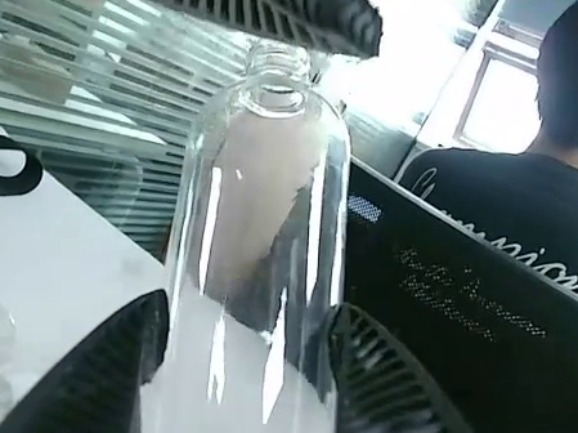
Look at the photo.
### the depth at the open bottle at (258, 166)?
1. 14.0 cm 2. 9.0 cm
1

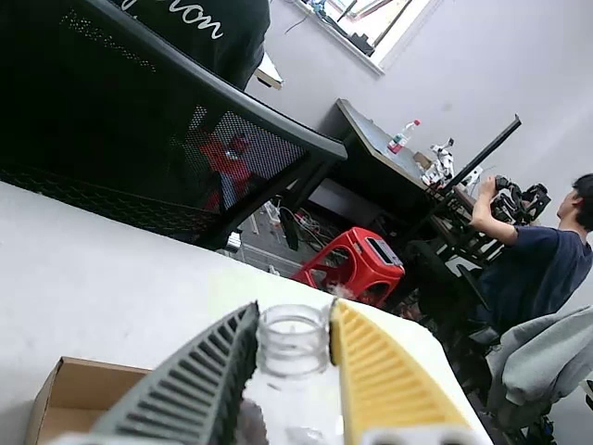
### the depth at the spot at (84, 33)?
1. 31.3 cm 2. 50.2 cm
2

